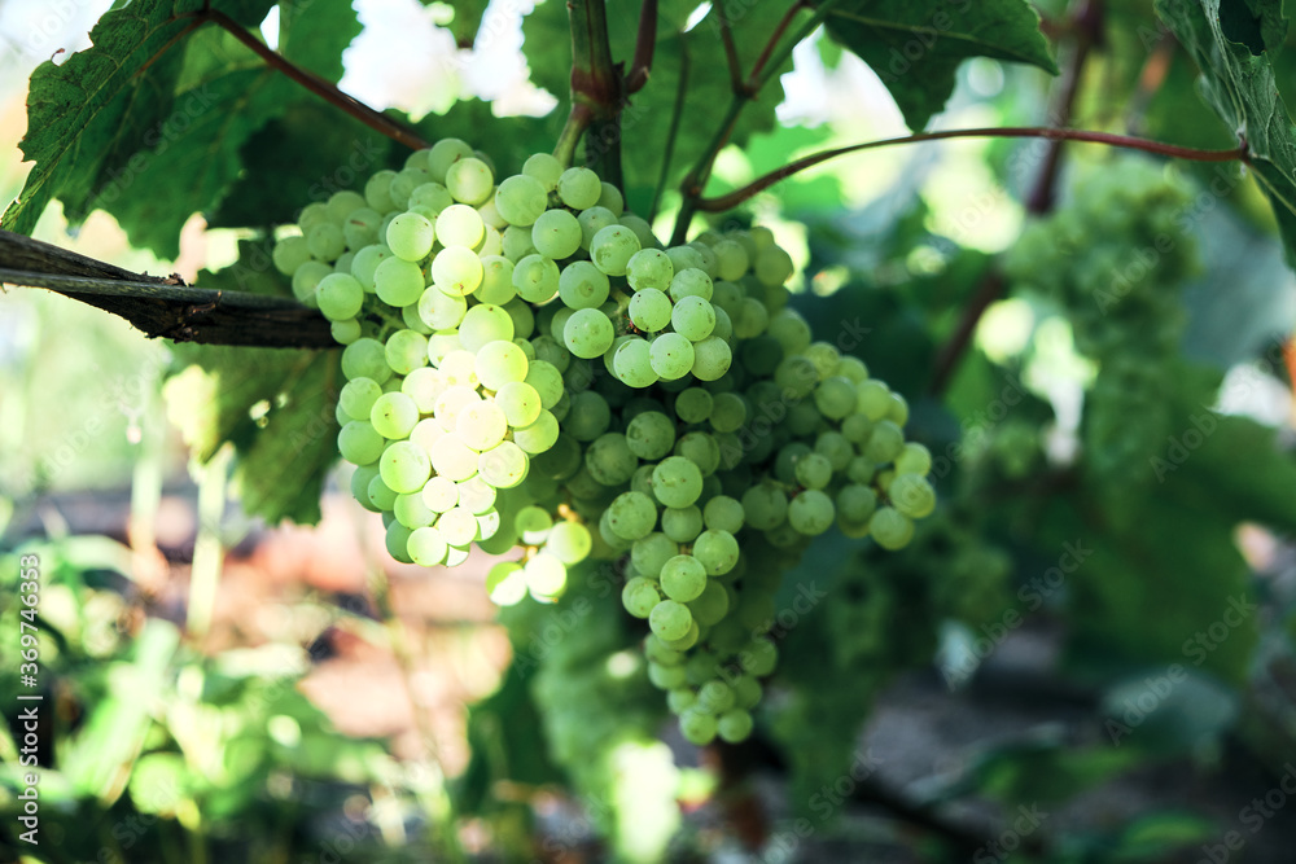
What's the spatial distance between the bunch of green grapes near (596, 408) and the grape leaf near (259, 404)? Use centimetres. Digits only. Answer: 15.8
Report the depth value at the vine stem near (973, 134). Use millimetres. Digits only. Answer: 349
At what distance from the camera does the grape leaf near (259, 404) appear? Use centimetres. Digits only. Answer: 42.0
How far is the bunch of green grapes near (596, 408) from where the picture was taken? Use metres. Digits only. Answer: 0.312
